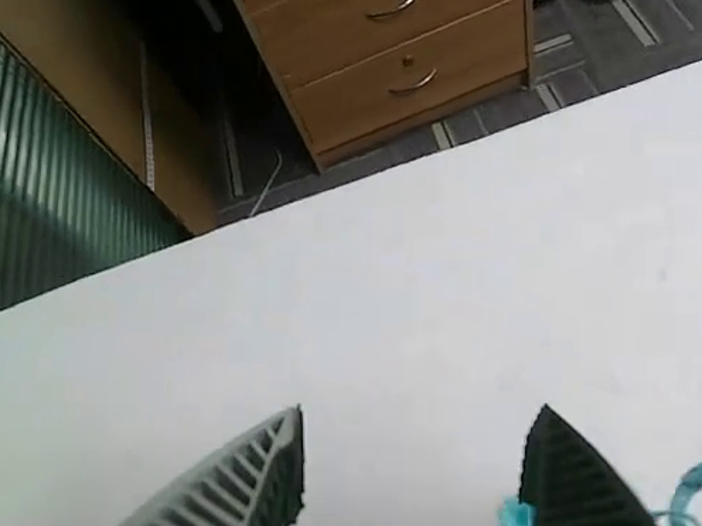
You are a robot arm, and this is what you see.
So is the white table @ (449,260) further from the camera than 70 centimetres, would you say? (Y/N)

N

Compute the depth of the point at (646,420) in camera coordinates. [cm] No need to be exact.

34 centimetres

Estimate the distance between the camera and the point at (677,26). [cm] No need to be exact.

148 centimetres

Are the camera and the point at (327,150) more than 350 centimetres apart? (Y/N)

N

